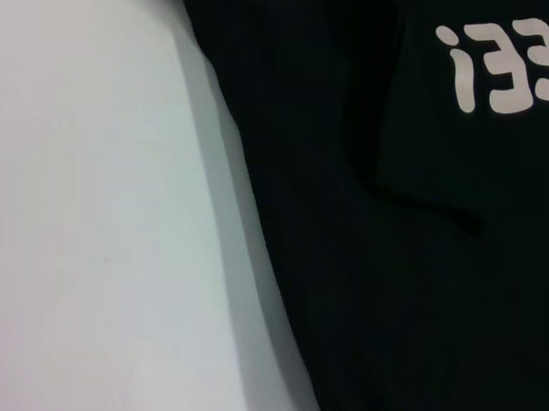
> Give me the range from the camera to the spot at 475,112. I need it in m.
Roughly 0.278 metres from the viewpoint.
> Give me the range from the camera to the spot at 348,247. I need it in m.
Roughly 0.209 metres from the viewpoint.
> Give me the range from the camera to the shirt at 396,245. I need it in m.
Roughly 0.221 metres from the viewpoint.
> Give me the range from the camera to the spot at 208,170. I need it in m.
Roughly 0.213 metres from the viewpoint.
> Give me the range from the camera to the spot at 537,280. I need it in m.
Roughly 0.251 metres from the viewpoint.
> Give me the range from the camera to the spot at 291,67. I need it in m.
Roughly 0.231 metres from the viewpoint.
